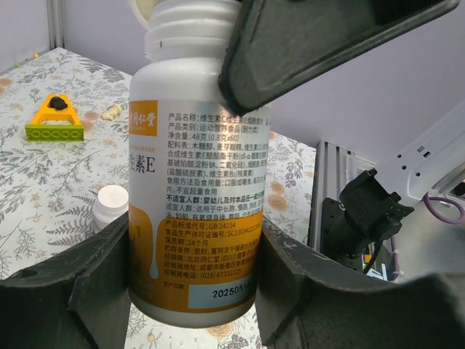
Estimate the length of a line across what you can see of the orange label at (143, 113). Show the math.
True span ≈ 1.1 cm
Endpoints: (143, 100), (143, 135)
Apparent span = 135 - 100 = 35 px
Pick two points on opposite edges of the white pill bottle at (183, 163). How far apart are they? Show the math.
True span ≈ 4.5 cm
Endpoints: (130, 163), (266, 164)
Apparent span = sqrt((266 - 130)^2 + (164 - 163)^2) = 136 px
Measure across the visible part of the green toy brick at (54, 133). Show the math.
True span ≈ 9.7 cm
Endpoints: (25, 133), (83, 133)
Apparent span = 83 - 25 = 58 px
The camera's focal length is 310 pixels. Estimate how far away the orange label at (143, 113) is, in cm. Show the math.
Distance from the camera = focal length * true span / apparent span = 310 * 1.1 / 35 = 9.7 cm
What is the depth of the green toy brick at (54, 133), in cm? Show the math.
Distance from the camera = focal length * true span / apparent span = 310 * 9.7 / 58 = 51.8 cm
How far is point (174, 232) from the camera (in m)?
0.10
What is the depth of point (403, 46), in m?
0.61
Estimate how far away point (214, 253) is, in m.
0.10
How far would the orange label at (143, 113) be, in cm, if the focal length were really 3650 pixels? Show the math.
Distance from the camera = focal length * true span / apparent span = 3650 * 1.1 / 35 = 114.7 cm
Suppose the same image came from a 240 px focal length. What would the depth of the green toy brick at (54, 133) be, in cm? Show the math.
Distance from the camera = focal length * true span / apparent span = 240 * 9.7 / 58 = 40.1 cm
